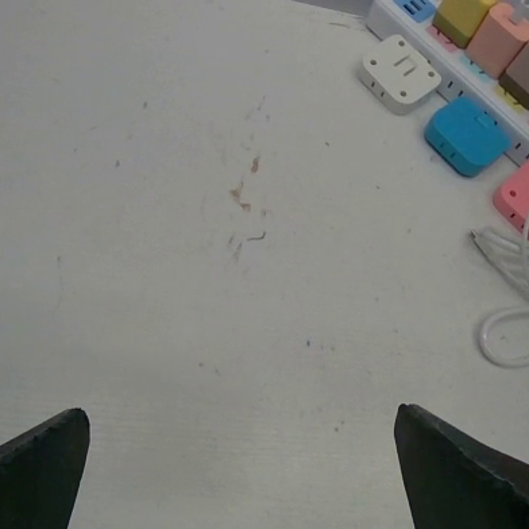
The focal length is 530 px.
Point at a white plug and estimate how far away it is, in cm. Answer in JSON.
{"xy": [396, 73], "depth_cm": 46.8}
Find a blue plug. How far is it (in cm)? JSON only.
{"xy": [462, 131], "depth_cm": 45.2}
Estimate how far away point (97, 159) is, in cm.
39.7
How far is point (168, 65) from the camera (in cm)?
44.3
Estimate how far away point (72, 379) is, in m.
0.335
